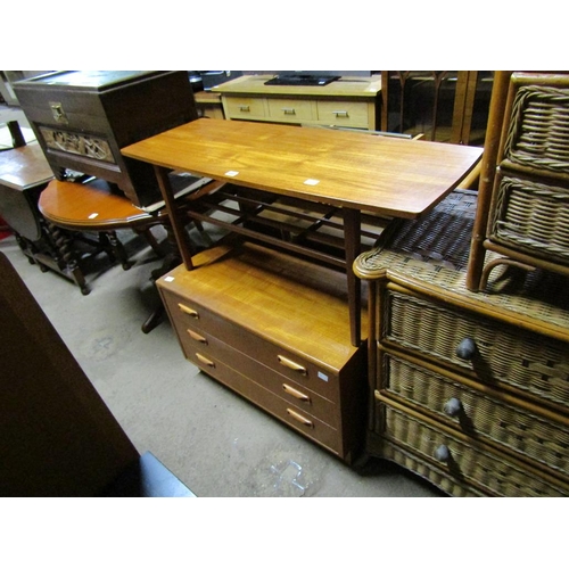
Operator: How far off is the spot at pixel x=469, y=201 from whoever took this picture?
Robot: Approximately 1.75 m
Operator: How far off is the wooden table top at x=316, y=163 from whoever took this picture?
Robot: Approximately 1.65 m
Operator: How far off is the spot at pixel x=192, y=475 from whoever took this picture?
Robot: Approximately 2.17 m
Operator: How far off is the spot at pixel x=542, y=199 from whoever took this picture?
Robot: Approximately 1.19 m
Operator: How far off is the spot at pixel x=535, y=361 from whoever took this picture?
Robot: Approximately 1.38 m
